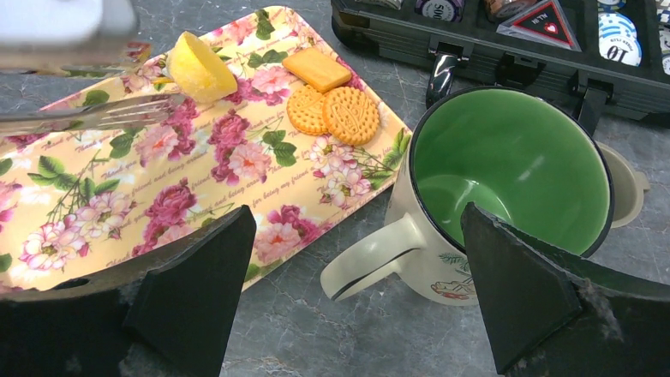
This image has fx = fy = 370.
Does dragging the green-lined mug rightward take it away from the middle of the image?
a: no b: yes

b: yes

Suppose the image is cut down the middle and the two halves trade places. Would the green-lined mug then sit in the right-hand half?
a: yes b: no

b: no

Ignoring the half of the frame that the part of the tray at (110,192) is in, which half remains to look at, left or right?
a: right b: left

a: right

